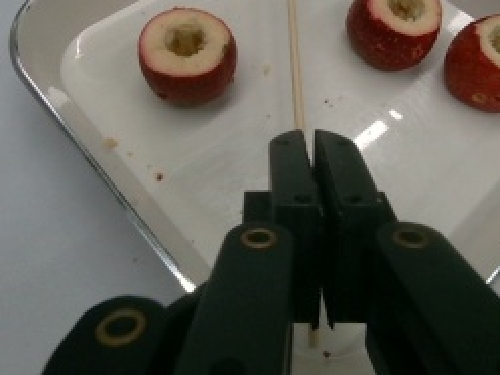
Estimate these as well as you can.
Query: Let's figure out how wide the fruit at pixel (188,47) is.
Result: 2.8 centimetres
